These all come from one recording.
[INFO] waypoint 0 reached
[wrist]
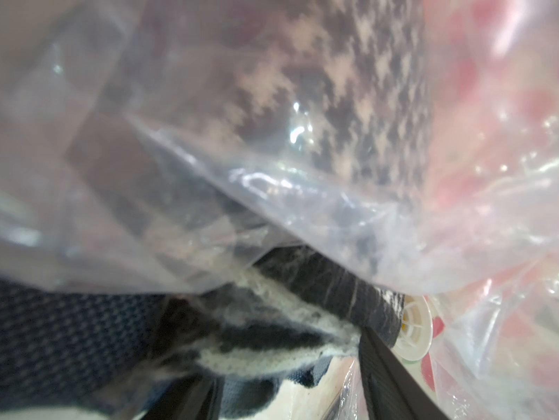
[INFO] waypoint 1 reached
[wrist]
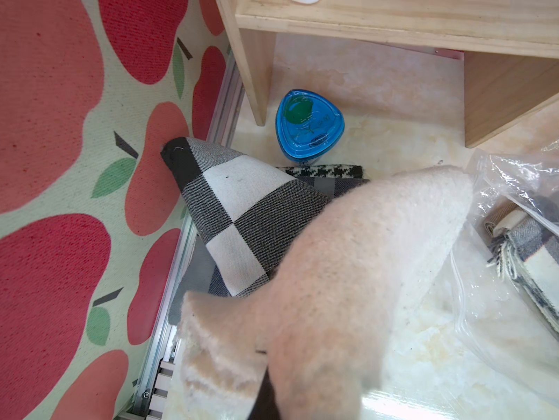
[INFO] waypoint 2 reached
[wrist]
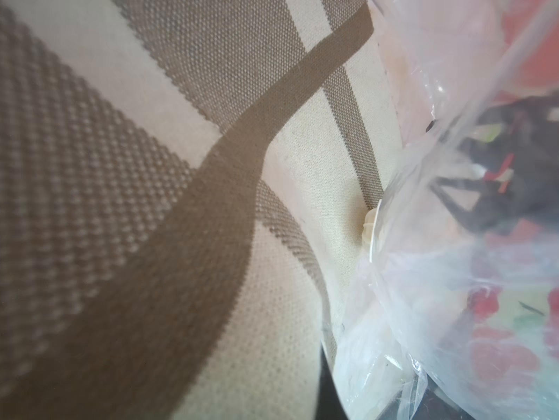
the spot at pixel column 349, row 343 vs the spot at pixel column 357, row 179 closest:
the spot at pixel column 357, row 179
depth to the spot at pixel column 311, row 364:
7 cm
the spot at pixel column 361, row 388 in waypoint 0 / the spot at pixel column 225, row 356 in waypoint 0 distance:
61 cm
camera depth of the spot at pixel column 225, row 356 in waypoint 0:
8 cm
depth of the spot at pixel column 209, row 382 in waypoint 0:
7 cm
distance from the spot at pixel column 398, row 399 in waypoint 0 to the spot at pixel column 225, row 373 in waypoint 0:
5 cm
